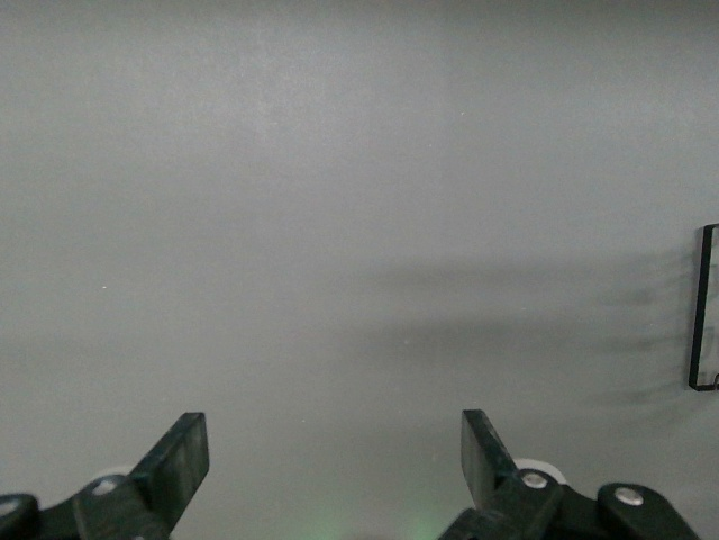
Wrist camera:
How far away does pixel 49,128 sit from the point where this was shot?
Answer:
513 millimeters
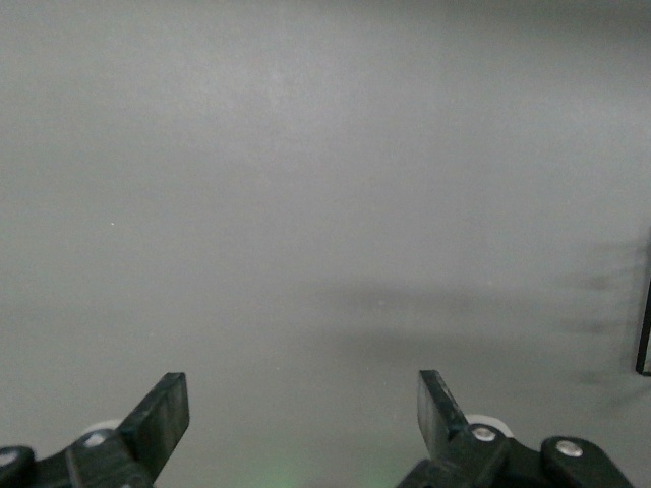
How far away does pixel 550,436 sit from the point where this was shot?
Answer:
603 millimeters
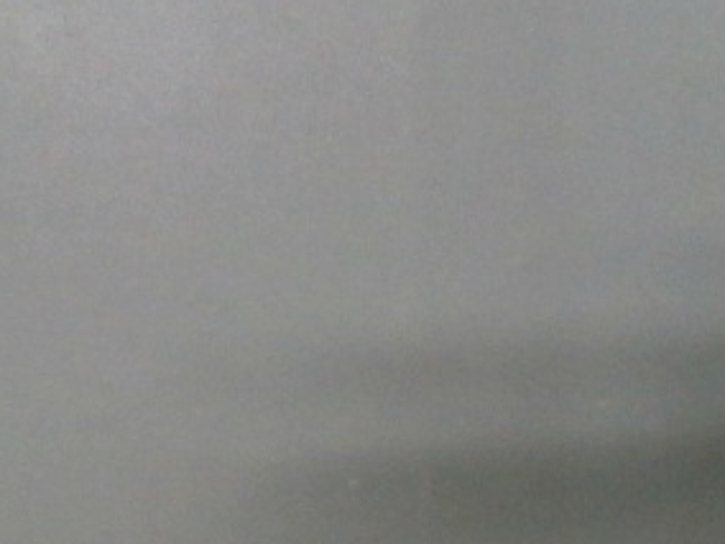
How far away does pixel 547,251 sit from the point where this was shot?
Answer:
587 millimeters
